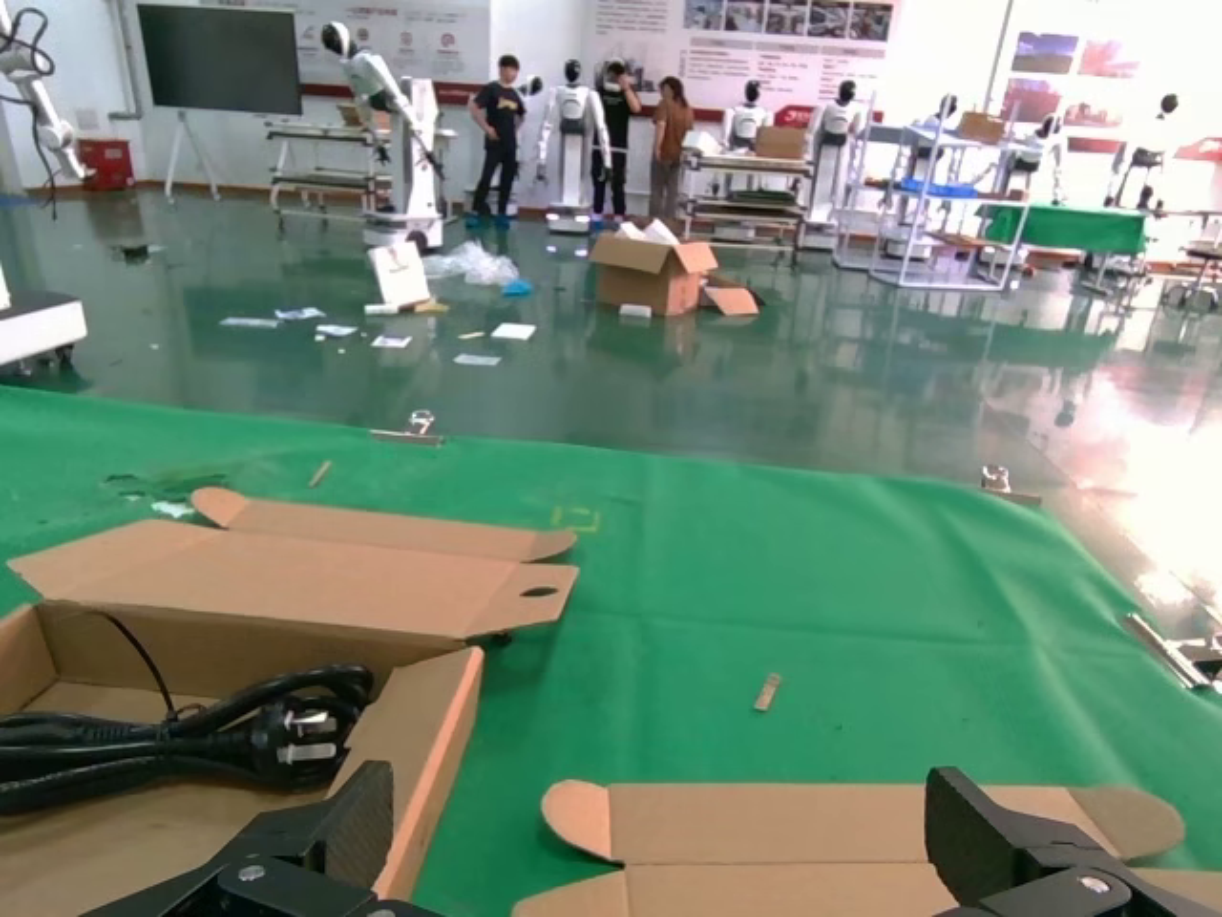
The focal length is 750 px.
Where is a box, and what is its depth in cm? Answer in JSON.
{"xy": [642, 272], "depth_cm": 407.5}
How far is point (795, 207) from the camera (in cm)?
526.2
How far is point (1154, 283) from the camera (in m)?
5.200
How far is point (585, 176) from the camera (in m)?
5.629
